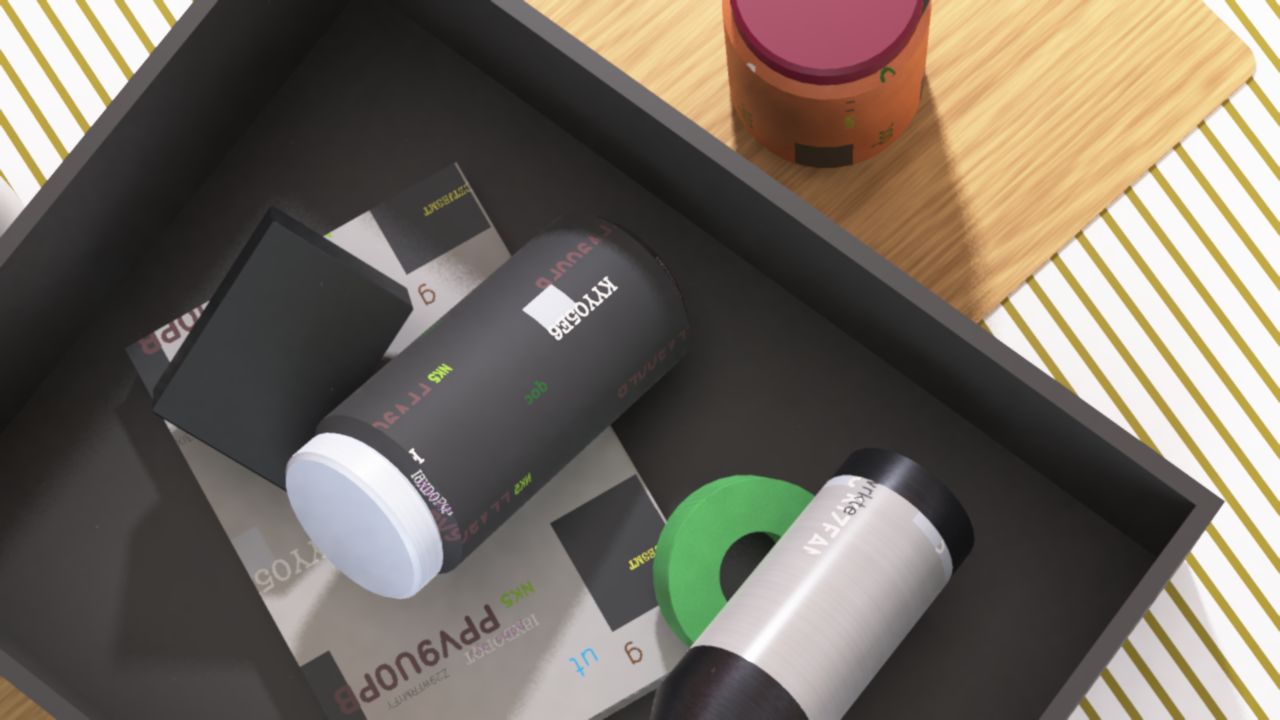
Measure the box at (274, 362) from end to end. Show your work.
Actual size ≈ 8.7 cm
Edges: (218, 450), (346, 251)
Apparent size = sqrt((346 - 218)^2 + (450 - 251)^2) = 237 px
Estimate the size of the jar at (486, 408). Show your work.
Actual size ≈ 16.4 cm
Edges: (321, 551), (660, 259)
Apparent size = sqrt((660 - 321)^2 + (551 - 259)^2) = 447 px
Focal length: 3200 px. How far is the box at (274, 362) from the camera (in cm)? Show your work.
Depth = focal length * actual size / apparent size = 3200 * 8.7 / 237 = 117.5 cm
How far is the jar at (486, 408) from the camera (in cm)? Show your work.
Depth = focal length * actual size / apparent size = 3200 * 16.4 / 447 = 117.4 cm
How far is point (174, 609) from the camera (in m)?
1.220
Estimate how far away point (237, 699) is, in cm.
121.1
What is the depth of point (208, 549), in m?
1.225
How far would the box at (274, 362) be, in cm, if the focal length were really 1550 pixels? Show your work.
Depth = focal length * actual size / apparent size = 1550 * 8.7 / 237 = 56.9 cm
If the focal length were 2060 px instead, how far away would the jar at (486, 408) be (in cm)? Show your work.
Depth = focal length * actual size / apparent size = 2060 * 16.4 / 447 = 75.6 cm
